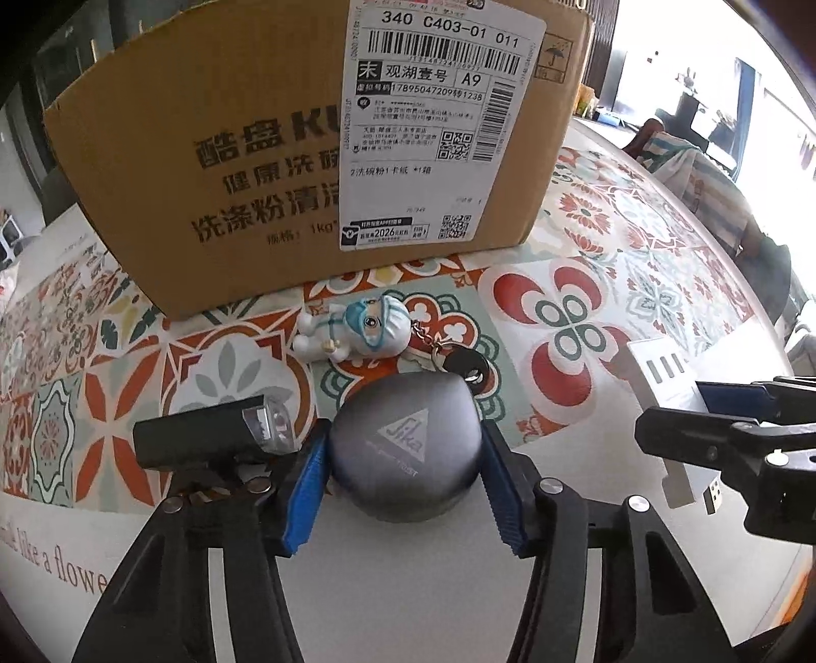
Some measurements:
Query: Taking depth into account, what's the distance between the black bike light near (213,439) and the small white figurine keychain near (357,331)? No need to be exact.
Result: Around 7 cm.
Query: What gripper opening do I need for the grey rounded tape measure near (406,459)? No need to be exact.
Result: Around 5 cm.
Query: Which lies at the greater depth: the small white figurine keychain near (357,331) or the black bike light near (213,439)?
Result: The small white figurine keychain.
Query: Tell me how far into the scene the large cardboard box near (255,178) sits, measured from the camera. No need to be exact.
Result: Around 10 cm.
